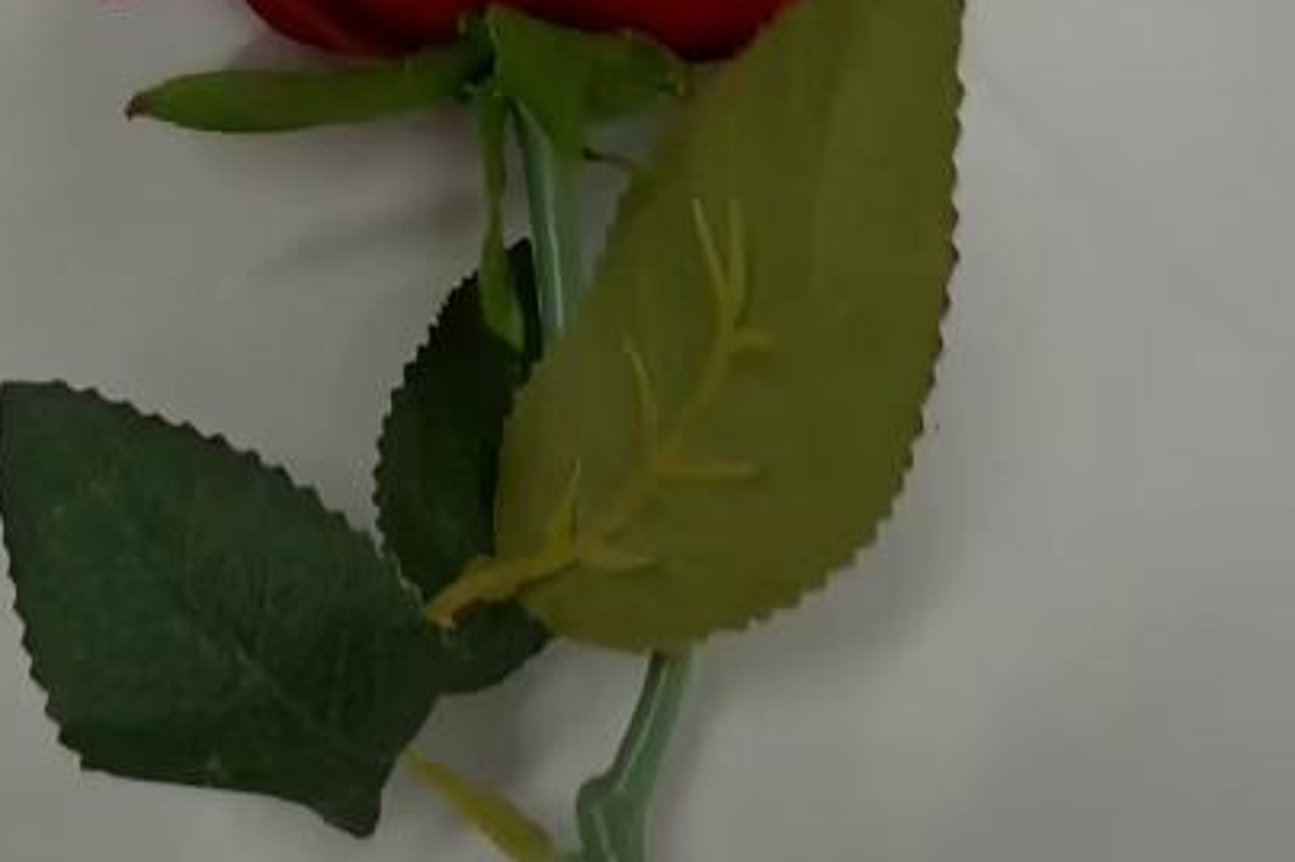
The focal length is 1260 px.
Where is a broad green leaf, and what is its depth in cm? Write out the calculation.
Location: (152, 597)
Edge pixels: (6, 548), (430, 704)
Apparent size = sqrt((430 - 6)^2 + (704 - 548)^2) = 452 px
True size ≈ 4.0 cm
Depth = focal length * true size / apparent size = 1260 * 4.0 / 452 = 11.2 cm
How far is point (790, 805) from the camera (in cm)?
15.0
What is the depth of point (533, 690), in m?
0.15
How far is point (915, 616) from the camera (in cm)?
15.8
